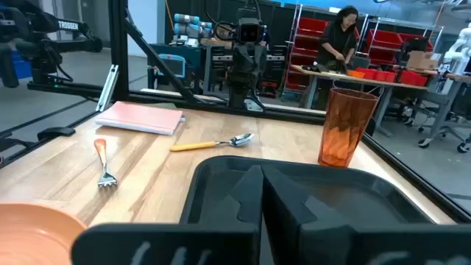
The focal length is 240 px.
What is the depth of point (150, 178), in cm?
38.2
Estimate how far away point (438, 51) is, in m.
3.885
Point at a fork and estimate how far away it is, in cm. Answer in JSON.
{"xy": [107, 180], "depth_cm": 35.8}
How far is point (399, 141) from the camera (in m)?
3.565
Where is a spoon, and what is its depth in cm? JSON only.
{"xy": [241, 140], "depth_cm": 53.4}
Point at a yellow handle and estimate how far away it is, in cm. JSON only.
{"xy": [180, 147], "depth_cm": 48.2}
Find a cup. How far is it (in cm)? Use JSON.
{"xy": [352, 104], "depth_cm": 43.5}
